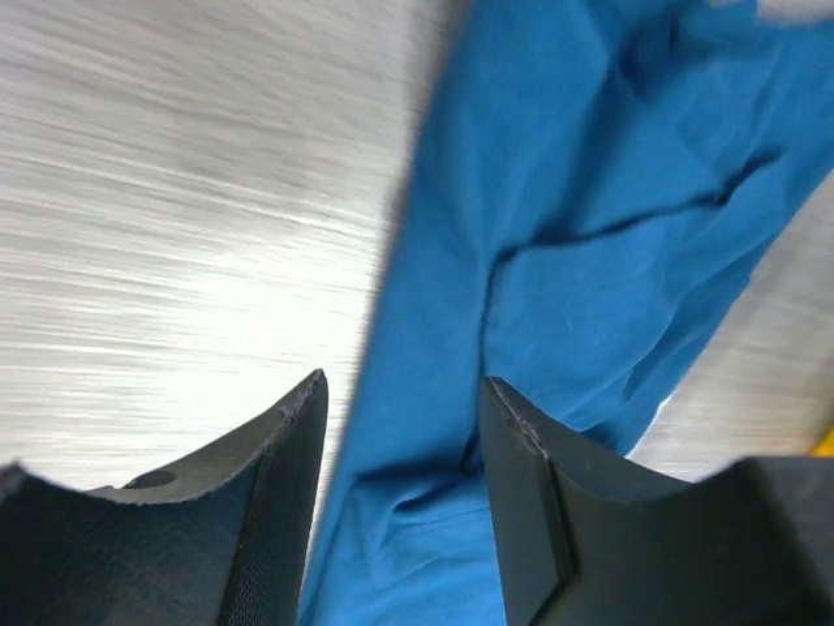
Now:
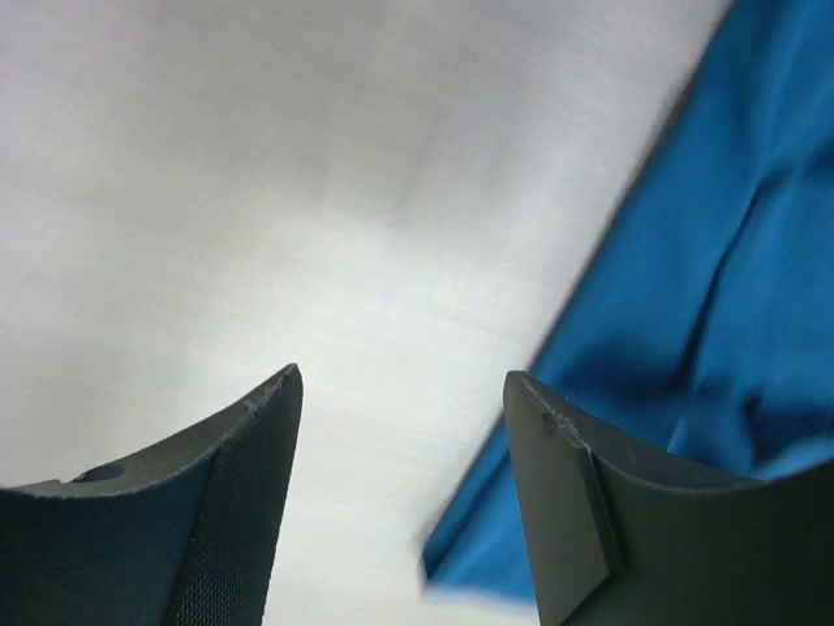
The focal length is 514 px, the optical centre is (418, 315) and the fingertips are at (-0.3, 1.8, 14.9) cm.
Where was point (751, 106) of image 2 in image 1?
[461, 201]
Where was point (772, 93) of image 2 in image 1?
[474, 189]
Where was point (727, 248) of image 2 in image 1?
[481, 322]
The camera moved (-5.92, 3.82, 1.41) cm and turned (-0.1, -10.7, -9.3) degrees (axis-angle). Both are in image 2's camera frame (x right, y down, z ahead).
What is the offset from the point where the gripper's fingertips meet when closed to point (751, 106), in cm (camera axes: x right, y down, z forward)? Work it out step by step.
Match in image 1: (461, 201)
Lens distortion: small
Without the rotation = (461, 201) rotated by (0.1, 10.7, 9.3) degrees = (579, 213)
Parallax in x = 579 − 751 = -172 px
Pixels from centre = 579 − 418 = 161 px
Depth = (focal length × move right − pixels from centre × move ahead) / parallax = (514 × (-5.92) − 161 × 1.41) / (-172) = (-3042.88 − 227.01) / (-172) = -3269.89 / (-172) = 19.0 cm
Right of the camera ≈ 12.5 cm
Down from the camera ≈ -7.9 cm
Offset = (right, down, depth) − fingertips = (12.5, -7.9, 19.0) − (-0.3, 1.8, 14.9) = (12.8, -9.7, 4.1) cm
Between the fingers? no
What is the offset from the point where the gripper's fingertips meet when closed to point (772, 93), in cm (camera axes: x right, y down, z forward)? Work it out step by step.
Match in image 1: (474, 189)
Lens distortion: small
Without the rotation = (474, 189) rotated by (0.1, 10.7, 9.3) degrees = (595, 202)
Parallax in x = 595 − 772 = -177 px
Pixels from centre = 595 − 418 = 177 px
Depth = (focal length × move right − pixels from centre × move ahead) / parallax = (514 × (-5.92) − 177 × 1.41) / (-177) = (-3042.88 − 249.57) / (-177) = -3292.45 / (-177) = 18.6 cm
Right of the camera ≈ 13.0 cm
Down from the camera ≈ -8.2 cm
Offset = (right, down, depth) − fingertips = (13.0, -8.2, 18.6) − (-0.3, 1.8, 14.9) = (13.3, -10.0, 3.7) cm
Between the fingers? no
